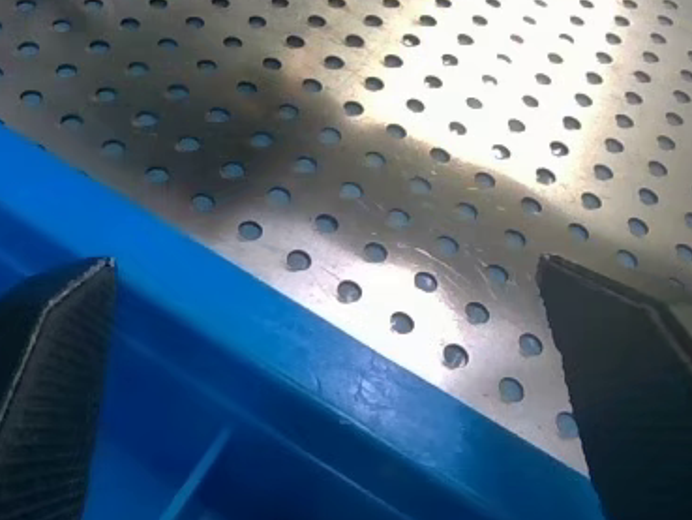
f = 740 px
Q1. I want to know how far the spot at pixel (225, 320) is from the camera. Give it in centimetres.
A1. Along the camera's viewing axis, the spot at pixel (225, 320) is 10.8 centimetres out.

Q2. If you measured straight from the spot at pixel (632, 402) to the spot at pixel (225, 320) with a ruler, what would you get? Give it in centimetres.
A2. Straight-line distance, the spot at pixel (632, 402) to the spot at pixel (225, 320): 5.4 centimetres.

Q3. Determine whether the spot at pixel (287, 235) is located at a distance greater than 36 centimetres from the camera. (yes/no)
A3. no

Q4. What margin of depth does the spot at pixel (638, 156) have over the spot at pixel (218, 511)? Give it in centimetres.
A4. Behind the spot at pixel (218, 511), at a greater camera distance, sits the spot at pixel (638, 156), by 12.0 centimetres.

